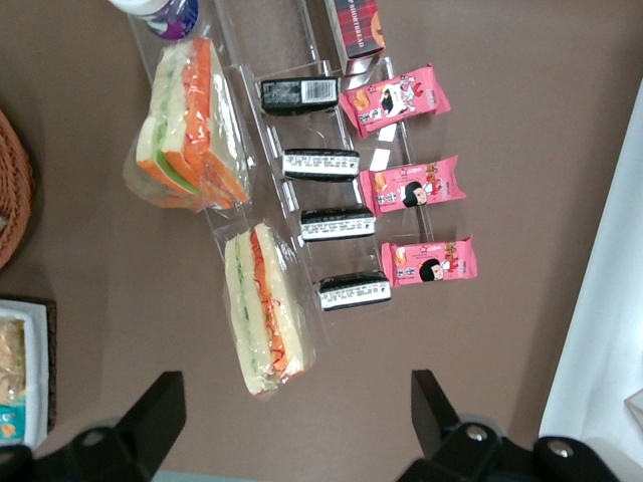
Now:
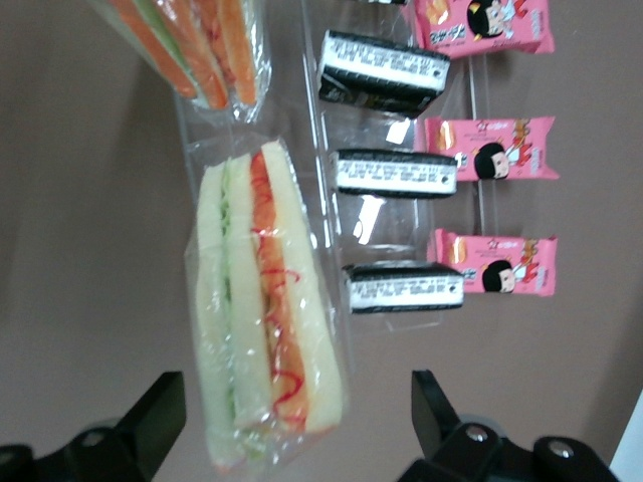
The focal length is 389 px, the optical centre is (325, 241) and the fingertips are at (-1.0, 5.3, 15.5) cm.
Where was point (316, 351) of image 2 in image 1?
[290, 339]
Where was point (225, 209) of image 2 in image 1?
[239, 268]
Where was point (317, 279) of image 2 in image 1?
[290, 301]
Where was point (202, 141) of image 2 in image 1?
[221, 227]
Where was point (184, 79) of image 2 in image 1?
[207, 202]
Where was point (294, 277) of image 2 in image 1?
[278, 303]
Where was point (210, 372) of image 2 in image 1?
[243, 353]
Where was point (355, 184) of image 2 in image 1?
[313, 236]
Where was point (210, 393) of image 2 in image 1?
[244, 362]
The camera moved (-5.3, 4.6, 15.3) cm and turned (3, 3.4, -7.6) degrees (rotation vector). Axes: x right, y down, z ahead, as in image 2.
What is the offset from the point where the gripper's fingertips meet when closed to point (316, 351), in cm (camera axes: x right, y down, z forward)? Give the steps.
In image 1: (290, 339)
Lens distortion: small
With the camera's turn undone = (290, 339) rotated by (-3, -3.4, 7.6) degrees = (252, 355)
Parallax in x = 252 - 316 = -64 px
Pixels from centre = 252 - 325 = -73 px
Depth = (focal length × move right - pixels from centre × move ahead) / parallax = (389 × (-5.3) - (-73) × 15.3) / (-64) = (-2061.7 - (-1116.9)) / (-64) = -944.8 / (-64) = 14.8 cm
Right of the camera = (x - centre x) × depth / focal length = (316 - 325) × 14.8 / 389 = -0.3 cm
Down from the camera = (y - centre y) × depth / focal length = (351 - 241) × 14.8 / 389 = 4.2 cm
Offset = (right, down, depth) - fingertips = (-0.3, 4.2, 14.8) - (-1.0, 5.3, 15.5) = (0.7, -1.1, -0.7) cm
Between the fingers? maybe
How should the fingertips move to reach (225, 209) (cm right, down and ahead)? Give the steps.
In image 1: (239, 268)
Lens distortion: small
With the camera's turn undone = (239, 268) rotated by (-3, -3.4, 7.6) degrees = (210, 276)
Parallax in y = 276 - 209 = 67 px
Pixels from centre = 276 - 241 = 35 px
Depth = (focal length × move down - pixels from centre × move ahead) / parallax = (389 × 4.6 - 35 × 15.3) / 67 = (1789.4 - 535.5) / 67 = 1253.9 / 67 = 18.7 cm
Right of the camera = (x - centre x) × depth / focal length = (225 - 325) × 18.7 / 389 = -4.8 cm
Down from the camera = (y - centre y) × depth / focal length = (209 - 241) × 18.7 / 389 = -1.5 cm
Offset = (right, down, depth) - fingertips = (-4.8, -1.5, 18.7) - (-1.0, 5.3, 15.5) = (-3.8, -6.8, 3.2) cm
Between the fingers? no
